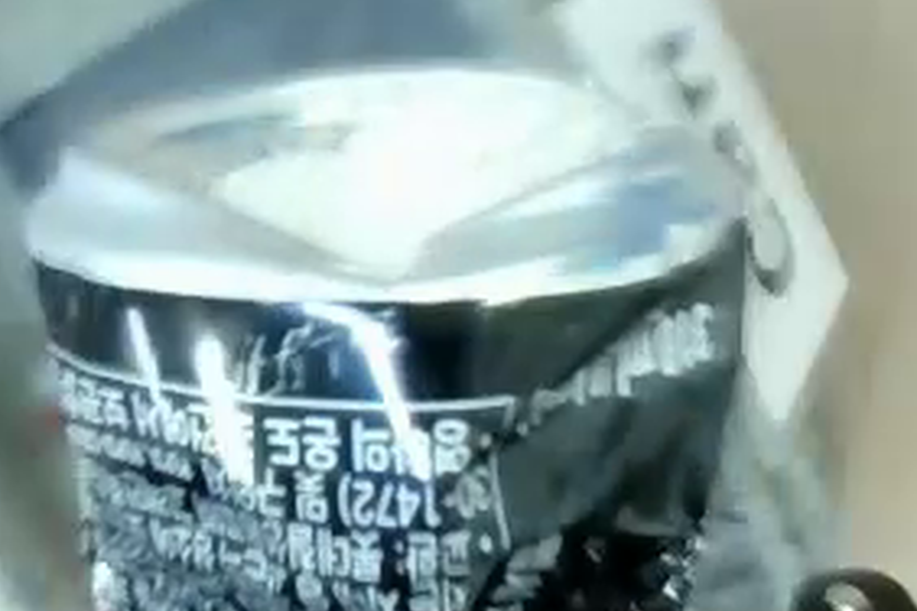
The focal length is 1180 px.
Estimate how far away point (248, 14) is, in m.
0.331
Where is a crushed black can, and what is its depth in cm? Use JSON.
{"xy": [398, 326], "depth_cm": 8.5}
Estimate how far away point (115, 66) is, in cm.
34.9
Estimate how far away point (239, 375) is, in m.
0.088
